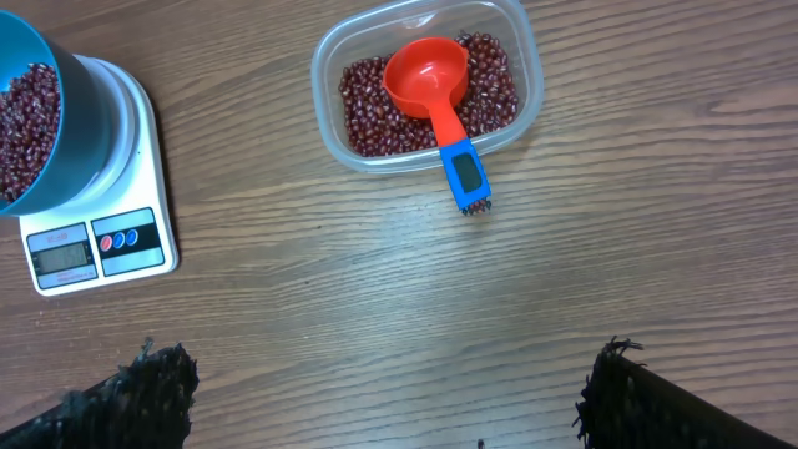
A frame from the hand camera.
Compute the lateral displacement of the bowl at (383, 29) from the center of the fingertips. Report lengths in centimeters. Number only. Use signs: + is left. 1
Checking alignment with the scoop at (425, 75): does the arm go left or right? right
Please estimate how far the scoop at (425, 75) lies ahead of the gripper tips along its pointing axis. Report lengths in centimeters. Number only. 28
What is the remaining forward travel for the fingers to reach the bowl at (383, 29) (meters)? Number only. 0.26
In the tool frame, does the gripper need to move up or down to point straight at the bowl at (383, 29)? up
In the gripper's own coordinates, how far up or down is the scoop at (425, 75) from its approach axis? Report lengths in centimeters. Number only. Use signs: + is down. -4
